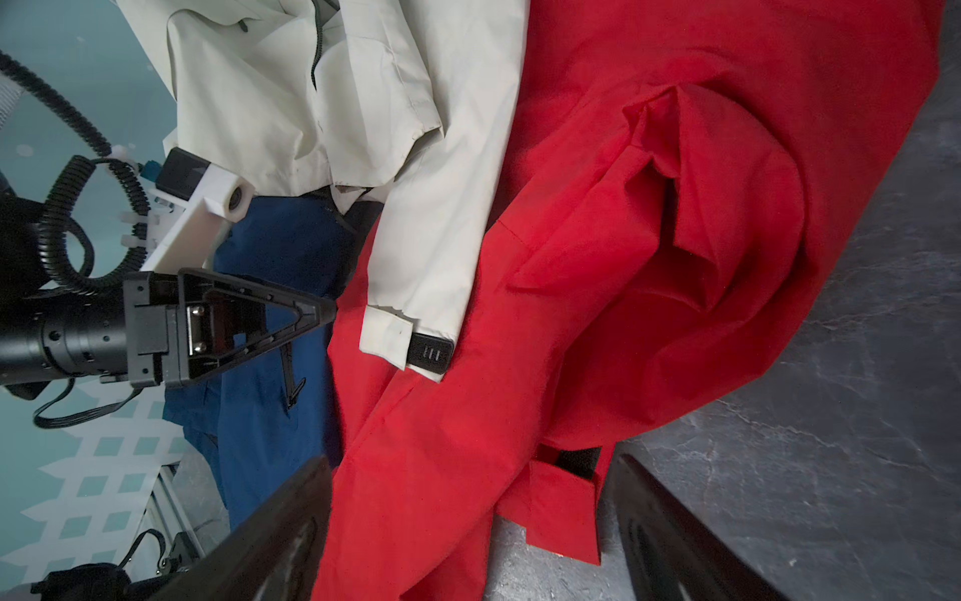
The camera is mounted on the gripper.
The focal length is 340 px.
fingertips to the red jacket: 15.4cm.
